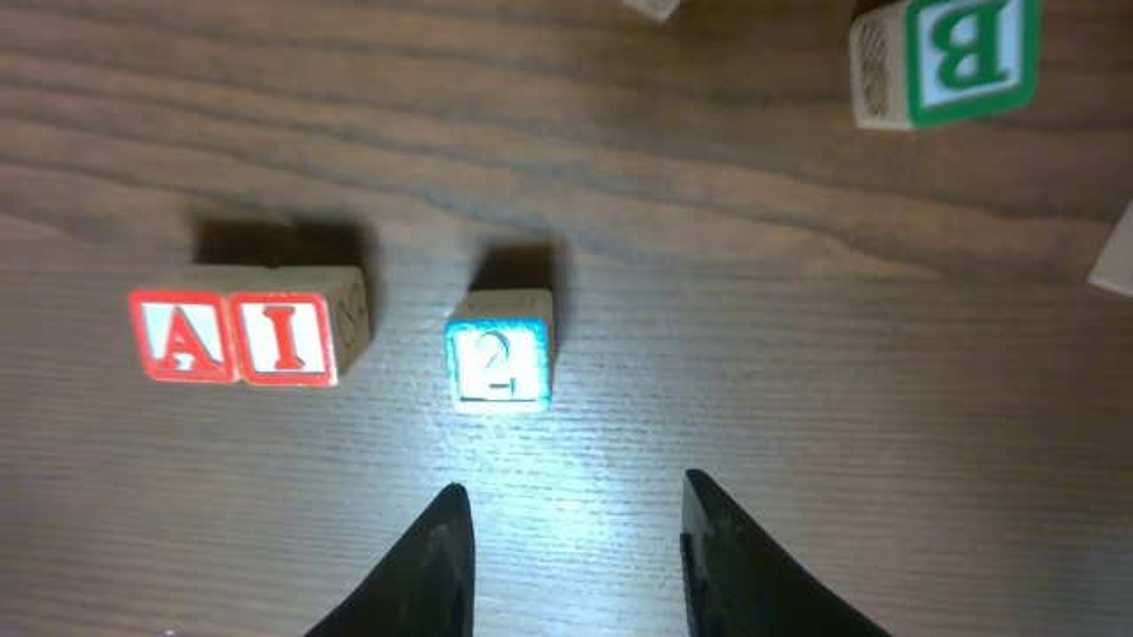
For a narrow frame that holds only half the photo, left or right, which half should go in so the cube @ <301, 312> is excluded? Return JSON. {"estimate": "right"}
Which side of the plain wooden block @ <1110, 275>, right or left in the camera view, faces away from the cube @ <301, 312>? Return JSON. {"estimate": "right"}
